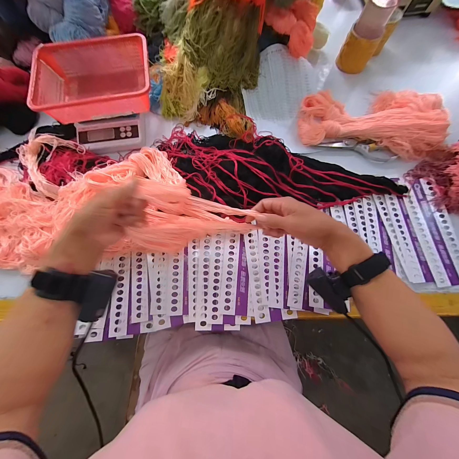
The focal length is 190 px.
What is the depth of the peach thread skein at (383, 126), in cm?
46.9
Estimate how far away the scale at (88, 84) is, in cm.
46.1
